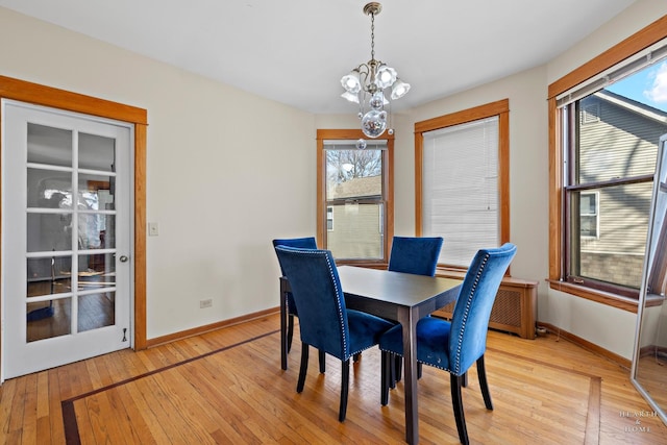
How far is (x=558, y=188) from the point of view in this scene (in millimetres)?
2963

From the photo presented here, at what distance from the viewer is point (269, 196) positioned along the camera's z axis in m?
3.82

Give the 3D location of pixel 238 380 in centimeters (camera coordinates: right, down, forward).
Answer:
(-71, 118, 224)

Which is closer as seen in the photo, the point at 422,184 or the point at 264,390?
the point at 264,390

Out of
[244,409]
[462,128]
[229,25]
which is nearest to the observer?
[244,409]

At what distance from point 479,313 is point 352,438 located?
38.3 inches

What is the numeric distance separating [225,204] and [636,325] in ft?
12.4

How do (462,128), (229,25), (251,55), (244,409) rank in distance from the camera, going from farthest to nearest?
1. (462,128)
2. (251,55)
3. (229,25)
4. (244,409)

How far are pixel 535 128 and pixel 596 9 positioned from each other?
109cm

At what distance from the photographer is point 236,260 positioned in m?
3.48

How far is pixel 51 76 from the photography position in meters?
2.34

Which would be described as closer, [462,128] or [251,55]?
[251,55]

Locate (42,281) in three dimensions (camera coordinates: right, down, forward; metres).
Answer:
(-2.29, 0.47, 2.37)

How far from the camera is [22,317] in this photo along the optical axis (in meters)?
2.28

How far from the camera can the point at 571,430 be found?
1.67 meters

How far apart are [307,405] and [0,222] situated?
2.52 meters

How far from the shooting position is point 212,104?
326 cm

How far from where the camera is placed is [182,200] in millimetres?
3059

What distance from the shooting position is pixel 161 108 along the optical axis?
2900 mm

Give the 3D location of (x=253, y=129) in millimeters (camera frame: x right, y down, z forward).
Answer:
(-968, -1126, 3650)

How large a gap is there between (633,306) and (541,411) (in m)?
1.21

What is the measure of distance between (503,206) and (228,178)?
310 cm

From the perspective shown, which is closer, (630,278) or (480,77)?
(630,278)
